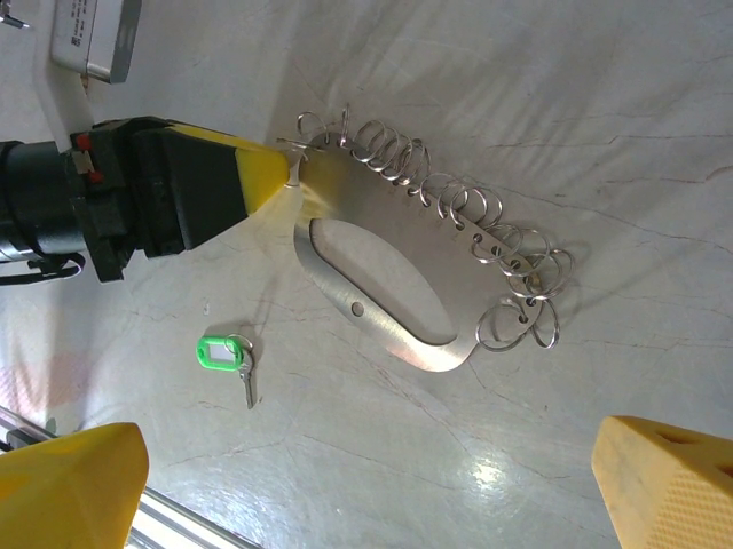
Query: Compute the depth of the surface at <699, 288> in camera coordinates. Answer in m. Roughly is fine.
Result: 0.16
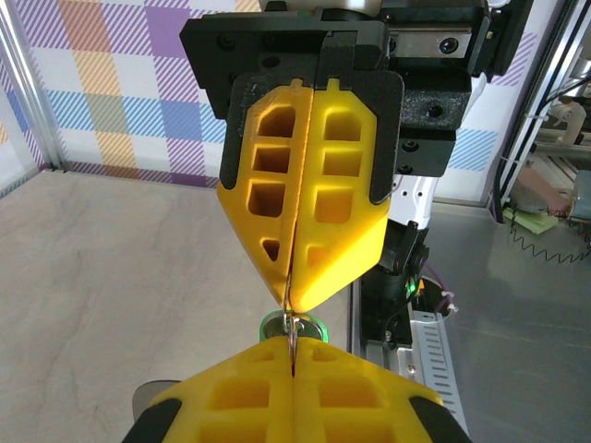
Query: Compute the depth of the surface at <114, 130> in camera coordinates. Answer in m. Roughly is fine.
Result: 0.84
